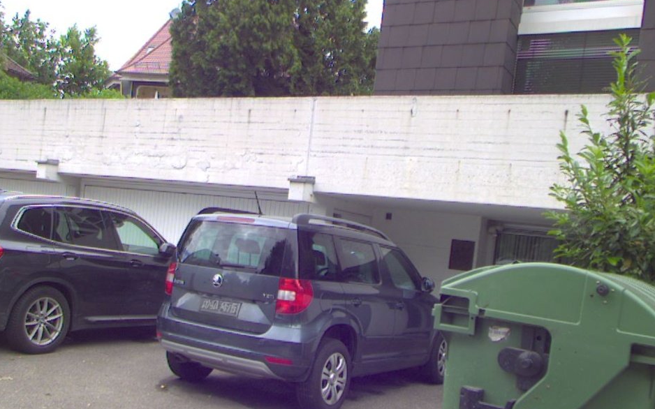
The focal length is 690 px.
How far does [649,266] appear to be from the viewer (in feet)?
14.1

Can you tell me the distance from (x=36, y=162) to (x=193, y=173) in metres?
3.60

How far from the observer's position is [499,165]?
8.82 m

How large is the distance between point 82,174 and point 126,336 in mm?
4268

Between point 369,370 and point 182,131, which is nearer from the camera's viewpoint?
point 369,370

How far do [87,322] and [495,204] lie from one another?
5111mm

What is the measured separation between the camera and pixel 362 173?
9656mm

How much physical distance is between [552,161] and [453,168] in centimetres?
121

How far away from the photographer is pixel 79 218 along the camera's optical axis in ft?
30.1

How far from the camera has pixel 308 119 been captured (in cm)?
1013

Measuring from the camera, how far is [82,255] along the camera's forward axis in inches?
295

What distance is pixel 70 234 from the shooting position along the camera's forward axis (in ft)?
24.5

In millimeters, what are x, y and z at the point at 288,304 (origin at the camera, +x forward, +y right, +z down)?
(5584, -325, 792)

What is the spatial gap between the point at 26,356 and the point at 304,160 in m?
4.75

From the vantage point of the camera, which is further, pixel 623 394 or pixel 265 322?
pixel 265 322

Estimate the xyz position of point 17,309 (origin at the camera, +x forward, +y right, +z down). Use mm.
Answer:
(6722, -3144, 1020)

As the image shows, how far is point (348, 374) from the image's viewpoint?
6.08 metres

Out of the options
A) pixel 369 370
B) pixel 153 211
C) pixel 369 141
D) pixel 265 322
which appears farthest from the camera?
pixel 153 211

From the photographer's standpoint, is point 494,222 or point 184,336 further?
point 494,222

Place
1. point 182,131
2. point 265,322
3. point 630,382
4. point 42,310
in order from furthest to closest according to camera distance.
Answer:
point 182,131, point 42,310, point 265,322, point 630,382

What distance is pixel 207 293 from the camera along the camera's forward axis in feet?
19.4

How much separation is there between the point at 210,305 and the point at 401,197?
4.07 meters

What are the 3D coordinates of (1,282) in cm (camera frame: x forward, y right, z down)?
(658, -324, 73)
